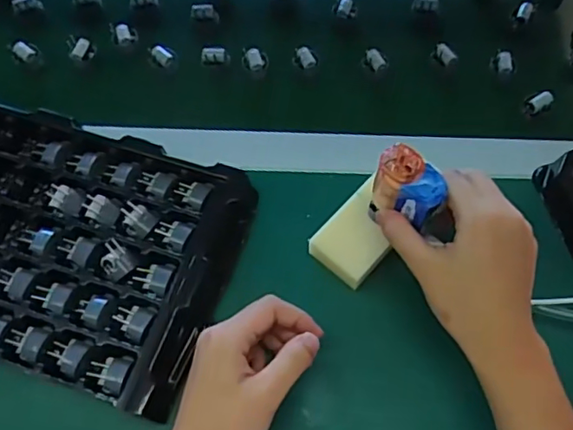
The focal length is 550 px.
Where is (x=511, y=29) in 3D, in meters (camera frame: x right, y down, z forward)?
(0.229, -0.188, 0.553)

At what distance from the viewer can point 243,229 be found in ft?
1.50

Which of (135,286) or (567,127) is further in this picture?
(567,127)

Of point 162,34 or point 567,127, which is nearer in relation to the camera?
point 567,127

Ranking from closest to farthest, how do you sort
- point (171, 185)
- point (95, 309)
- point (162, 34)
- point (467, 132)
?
point (95, 309)
point (171, 185)
point (467, 132)
point (162, 34)

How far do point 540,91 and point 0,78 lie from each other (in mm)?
519

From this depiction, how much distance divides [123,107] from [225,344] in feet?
0.95

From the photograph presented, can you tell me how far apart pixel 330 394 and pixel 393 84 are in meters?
0.30

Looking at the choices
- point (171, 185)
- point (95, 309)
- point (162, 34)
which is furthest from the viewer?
point (162, 34)

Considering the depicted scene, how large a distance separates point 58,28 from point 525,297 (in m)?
0.51

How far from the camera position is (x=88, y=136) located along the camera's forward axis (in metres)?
0.48

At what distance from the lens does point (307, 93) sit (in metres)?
0.54

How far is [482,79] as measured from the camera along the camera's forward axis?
52.8 cm

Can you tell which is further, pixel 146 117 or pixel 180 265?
pixel 146 117

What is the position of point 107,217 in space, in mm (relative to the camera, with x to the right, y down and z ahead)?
(-144, 2, 450)

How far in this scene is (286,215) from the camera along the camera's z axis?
0.48m

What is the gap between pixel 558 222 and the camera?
0.46 m

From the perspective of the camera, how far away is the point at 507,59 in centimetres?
52.9

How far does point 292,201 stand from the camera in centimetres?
48.1

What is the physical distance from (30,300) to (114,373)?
0.09 metres

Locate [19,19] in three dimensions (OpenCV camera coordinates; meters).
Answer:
(-0.270, -0.198, 0.578)

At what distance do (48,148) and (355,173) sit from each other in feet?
0.86

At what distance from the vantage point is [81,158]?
47.3 centimetres
